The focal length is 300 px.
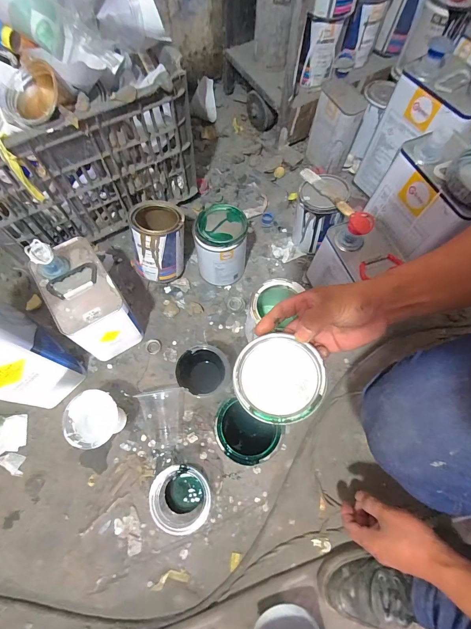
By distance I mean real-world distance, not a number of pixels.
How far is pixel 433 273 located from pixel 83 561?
0.679m

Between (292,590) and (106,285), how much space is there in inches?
23.46

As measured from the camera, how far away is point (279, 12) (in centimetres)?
72.0

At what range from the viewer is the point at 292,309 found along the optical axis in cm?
36.4

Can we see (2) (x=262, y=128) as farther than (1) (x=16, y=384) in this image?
Yes

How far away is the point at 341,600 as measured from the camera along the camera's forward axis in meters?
0.422

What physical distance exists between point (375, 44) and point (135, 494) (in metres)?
1.186

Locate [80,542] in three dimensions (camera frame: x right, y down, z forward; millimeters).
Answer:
(-274, 404, 486)

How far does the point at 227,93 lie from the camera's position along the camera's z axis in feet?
3.212

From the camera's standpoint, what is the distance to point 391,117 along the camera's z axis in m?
0.657

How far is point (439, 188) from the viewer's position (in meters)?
0.476

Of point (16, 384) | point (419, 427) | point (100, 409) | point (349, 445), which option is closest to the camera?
point (419, 427)

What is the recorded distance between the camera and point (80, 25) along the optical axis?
49.2cm

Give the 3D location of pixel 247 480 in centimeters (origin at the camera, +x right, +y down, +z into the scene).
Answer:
(1.9, 30.7, 52.9)

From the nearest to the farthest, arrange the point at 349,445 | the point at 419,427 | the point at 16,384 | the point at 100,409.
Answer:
the point at 419,427, the point at 16,384, the point at 100,409, the point at 349,445

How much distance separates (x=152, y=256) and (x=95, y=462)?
0.411 meters

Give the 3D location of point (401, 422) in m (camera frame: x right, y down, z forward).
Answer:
(0.173, 0.115, 0.314)

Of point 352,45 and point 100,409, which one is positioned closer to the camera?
point 100,409

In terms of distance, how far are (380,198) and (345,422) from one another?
42.5cm

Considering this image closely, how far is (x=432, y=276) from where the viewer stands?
0.321 meters

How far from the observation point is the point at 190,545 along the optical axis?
0.490 metres

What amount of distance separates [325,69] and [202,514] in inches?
38.78

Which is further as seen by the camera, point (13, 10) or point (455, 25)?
point (455, 25)
